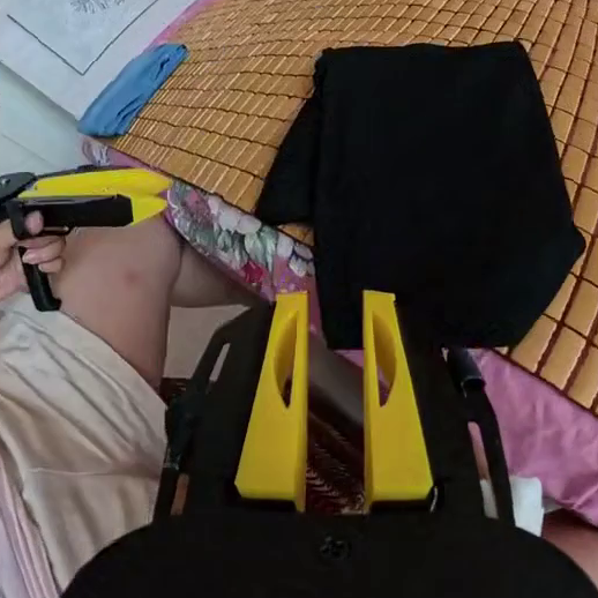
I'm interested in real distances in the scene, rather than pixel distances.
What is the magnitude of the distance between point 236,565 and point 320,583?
0.046ft

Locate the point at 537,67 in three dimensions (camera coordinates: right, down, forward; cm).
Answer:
(16.6, -16.6, 15.4)

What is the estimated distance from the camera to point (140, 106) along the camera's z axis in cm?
41.5

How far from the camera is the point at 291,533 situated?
47 millimetres

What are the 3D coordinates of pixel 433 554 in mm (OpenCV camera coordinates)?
(21, 42, 41)

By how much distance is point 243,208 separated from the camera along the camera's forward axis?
0.794 ft

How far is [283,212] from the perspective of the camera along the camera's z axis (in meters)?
0.22

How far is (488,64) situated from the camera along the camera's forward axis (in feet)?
0.54

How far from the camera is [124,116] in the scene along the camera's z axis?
0.43 meters

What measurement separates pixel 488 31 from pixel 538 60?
0.05m

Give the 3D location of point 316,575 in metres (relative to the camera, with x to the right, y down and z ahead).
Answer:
(0.002, 0.044, 0.040)

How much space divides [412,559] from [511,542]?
0.02 meters

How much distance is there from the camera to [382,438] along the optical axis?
6.6 centimetres

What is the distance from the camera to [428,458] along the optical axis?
0.200 feet

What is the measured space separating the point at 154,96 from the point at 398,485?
556 mm

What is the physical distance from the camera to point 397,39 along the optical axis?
0.21 meters
